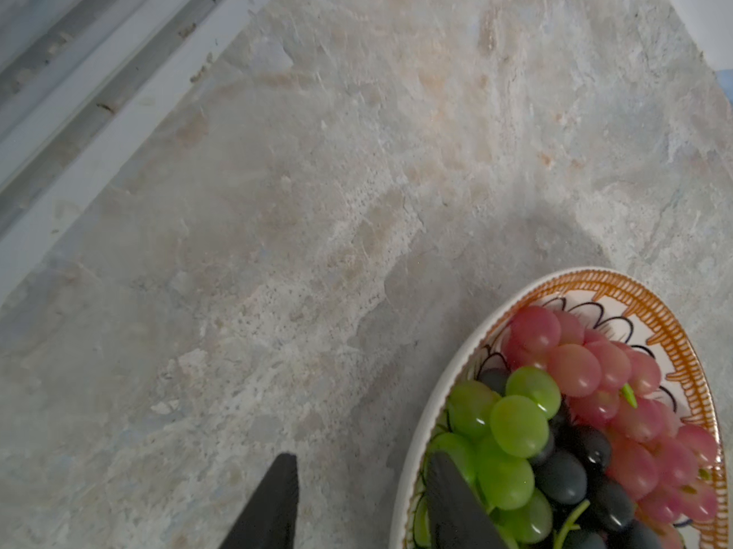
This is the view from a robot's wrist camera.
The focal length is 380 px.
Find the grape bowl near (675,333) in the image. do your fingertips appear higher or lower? Lower.
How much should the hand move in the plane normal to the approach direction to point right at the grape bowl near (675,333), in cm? Right by 15.5cm, down by 3.1cm.
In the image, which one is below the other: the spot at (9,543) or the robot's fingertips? The spot at (9,543).
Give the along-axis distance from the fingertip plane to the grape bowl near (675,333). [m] 0.088m.
